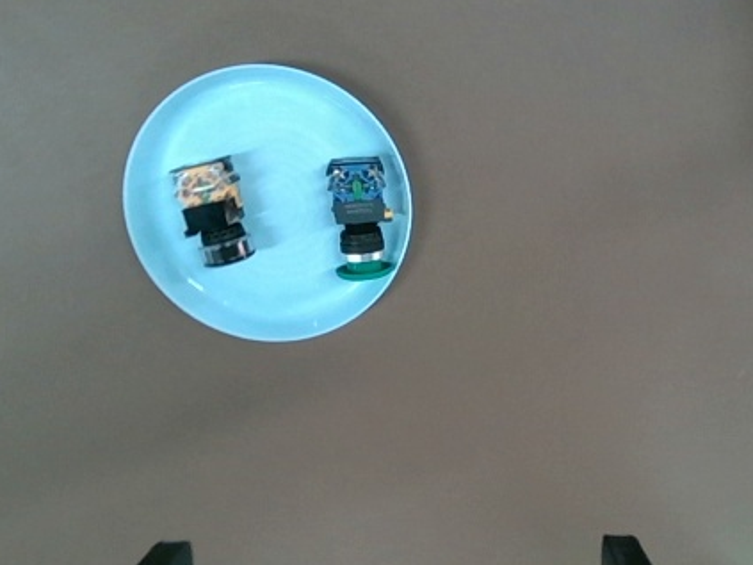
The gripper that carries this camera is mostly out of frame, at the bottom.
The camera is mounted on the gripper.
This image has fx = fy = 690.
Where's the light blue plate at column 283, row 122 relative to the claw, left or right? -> Left
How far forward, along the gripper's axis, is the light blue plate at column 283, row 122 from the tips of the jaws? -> 29.6 centimetres
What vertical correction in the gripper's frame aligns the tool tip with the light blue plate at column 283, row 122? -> 14.6 centimetres up
